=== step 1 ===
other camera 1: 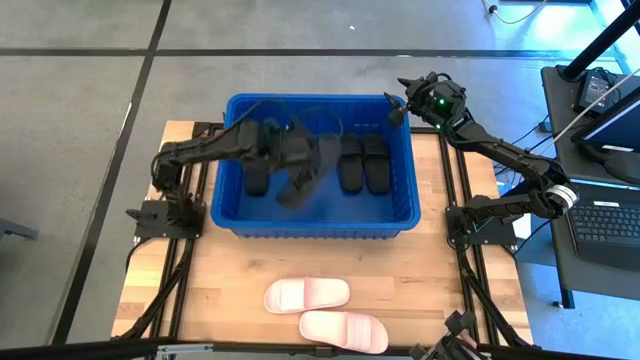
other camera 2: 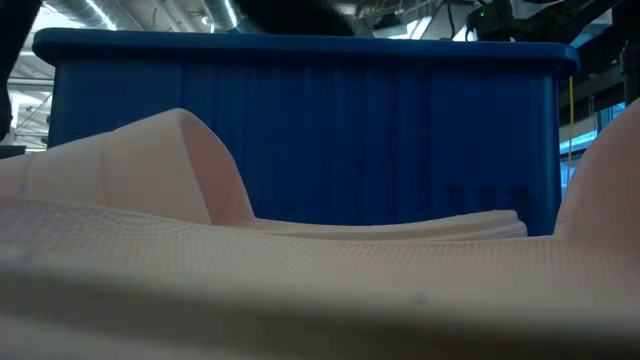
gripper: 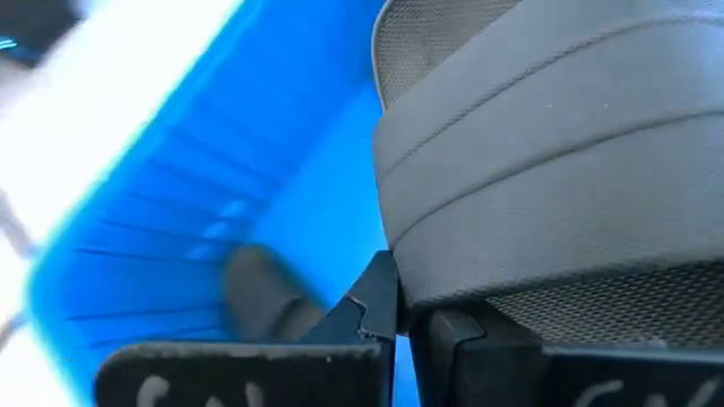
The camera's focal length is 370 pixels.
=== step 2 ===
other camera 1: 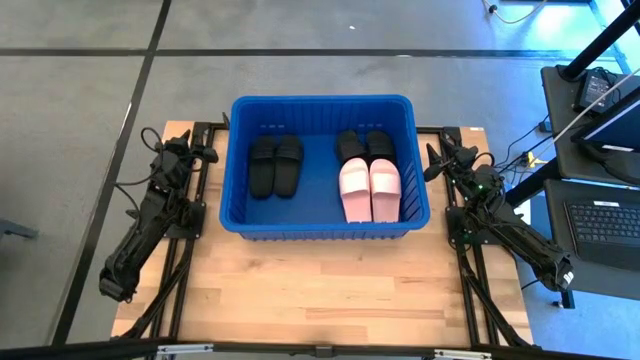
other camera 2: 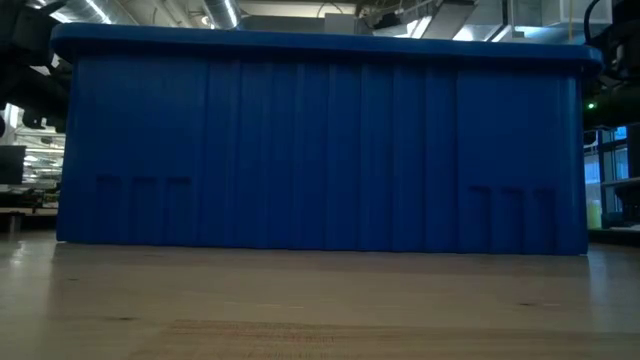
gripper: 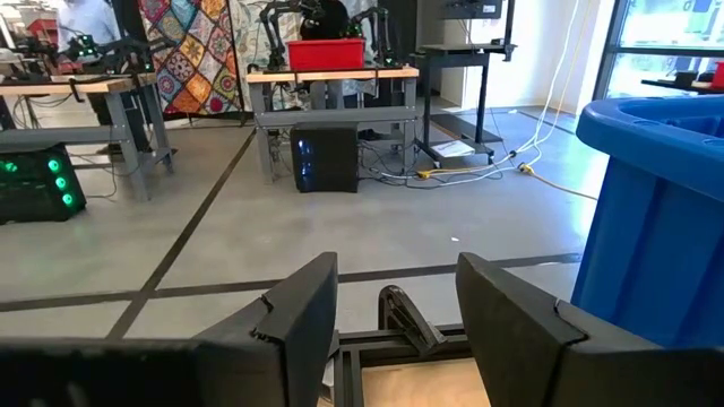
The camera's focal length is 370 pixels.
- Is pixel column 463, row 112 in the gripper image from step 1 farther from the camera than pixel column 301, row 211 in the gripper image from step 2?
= No
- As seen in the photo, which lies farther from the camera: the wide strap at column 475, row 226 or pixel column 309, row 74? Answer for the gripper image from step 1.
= pixel column 309, row 74
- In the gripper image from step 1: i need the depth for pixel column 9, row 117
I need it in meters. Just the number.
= 2.029
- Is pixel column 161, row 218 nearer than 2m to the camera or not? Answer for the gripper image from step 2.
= No
